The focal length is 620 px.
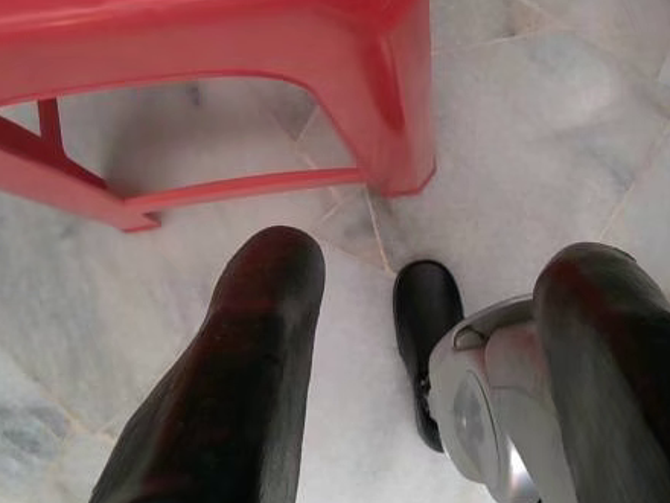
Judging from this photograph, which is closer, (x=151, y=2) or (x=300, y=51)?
(x=151, y=2)

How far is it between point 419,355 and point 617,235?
0.818 feet

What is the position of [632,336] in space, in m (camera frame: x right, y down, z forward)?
(0.036, 0.010, 0.073)

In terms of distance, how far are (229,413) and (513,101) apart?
63.7cm

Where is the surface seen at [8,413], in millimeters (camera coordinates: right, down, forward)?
(-344, 172, 686)

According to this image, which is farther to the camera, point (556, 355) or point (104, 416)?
point (104, 416)

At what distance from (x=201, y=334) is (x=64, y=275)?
25.96 inches

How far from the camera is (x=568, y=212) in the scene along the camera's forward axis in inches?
25.19

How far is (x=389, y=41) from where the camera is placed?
25.8cm

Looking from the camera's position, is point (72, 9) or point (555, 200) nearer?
point (72, 9)

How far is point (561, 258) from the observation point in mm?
105

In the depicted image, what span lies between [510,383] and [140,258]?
49.0 centimetres

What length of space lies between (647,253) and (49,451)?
67.1 centimetres

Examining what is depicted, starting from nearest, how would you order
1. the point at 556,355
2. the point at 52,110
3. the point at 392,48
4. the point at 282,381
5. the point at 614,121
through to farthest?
1. the point at 282,381
2. the point at 556,355
3. the point at 392,48
4. the point at 52,110
5. the point at 614,121

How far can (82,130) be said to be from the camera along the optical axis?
669 mm

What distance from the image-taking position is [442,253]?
2.130 ft

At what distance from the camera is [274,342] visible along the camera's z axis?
0.071 m

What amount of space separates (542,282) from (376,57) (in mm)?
180

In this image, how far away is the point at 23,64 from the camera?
23.5cm

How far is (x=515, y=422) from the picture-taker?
25.5 cm

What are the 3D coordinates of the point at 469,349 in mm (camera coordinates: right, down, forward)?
(73, 53, 333)

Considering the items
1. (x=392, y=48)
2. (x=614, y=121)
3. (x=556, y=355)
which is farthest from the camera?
(x=614, y=121)

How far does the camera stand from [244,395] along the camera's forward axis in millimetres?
63
